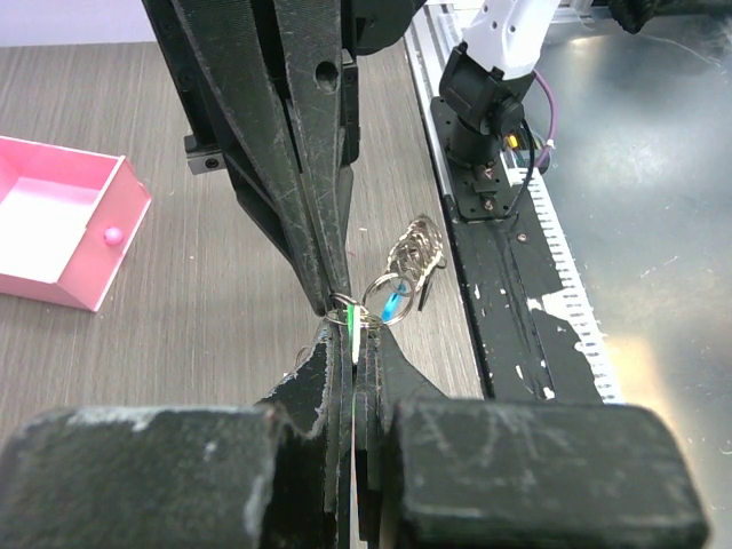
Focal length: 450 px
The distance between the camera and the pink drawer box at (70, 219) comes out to 20.0 inches.
